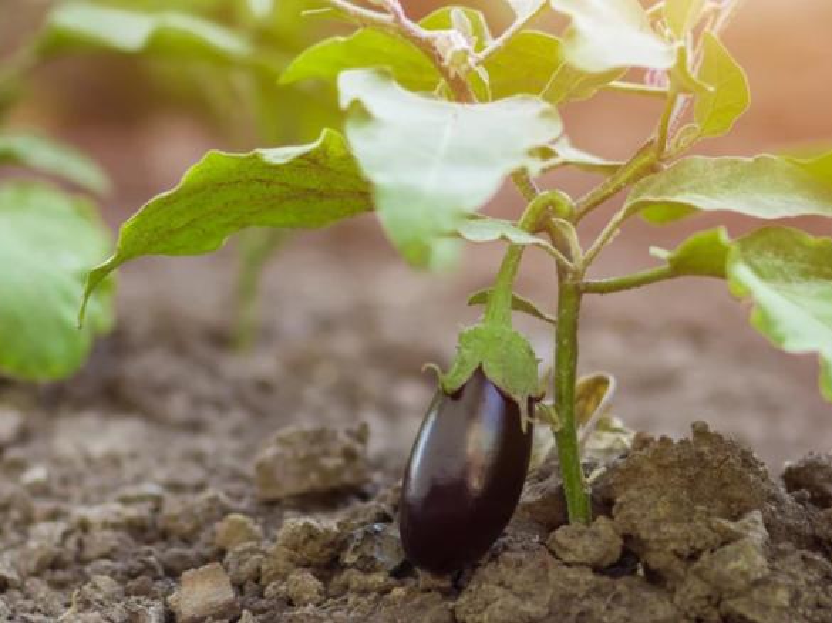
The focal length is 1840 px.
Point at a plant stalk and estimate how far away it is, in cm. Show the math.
Position in the image: (568, 398)
Edges: (565, 270), (573, 521)
Size in pixels = √((573 − 565)² + (521 − 270)²) = 251 px
True size ≈ 14.2 cm
Distance from the camera = focal length × true size / size in pixels = 1840 × 14.2 / 251 = 104.1 cm
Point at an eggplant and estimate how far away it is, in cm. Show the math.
Position in the image: (462, 477)
Edges: (433, 571), (492, 383)
Size in pixels = √((492 − 433)² + (571 − 383)²) = 197 px
True size ≈ 10.8 cm
Distance from the camera = focal length × true size / size in pixels = 1840 × 10.8 / 197 = 100.9 cm
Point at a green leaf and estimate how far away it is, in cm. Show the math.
Position in the image: (243, 201)
Edges: (87, 278), (357, 167)
Size in pixels = √((357 − 87)² + (278 − 167)²) = 292 px
True size ≈ 16.7 cm
Distance from the camera = focal length × true size / size in pixels = 1840 × 16.7 / 292 = 105.2 cm
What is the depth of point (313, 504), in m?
1.258
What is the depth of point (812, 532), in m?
1.071
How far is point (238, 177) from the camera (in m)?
1.036
